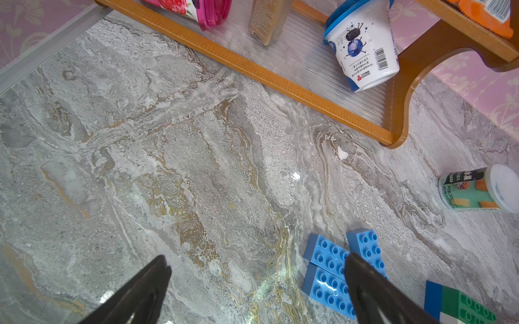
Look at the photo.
fingertip plane to the blue brick seen at (325, 288): 6 cm
gripper lateral delta to the blue brick seen at (325, 288): 8 cm to the right
gripper-frame vertical shift to the blue brick seen at (325, 288): 13 cm down
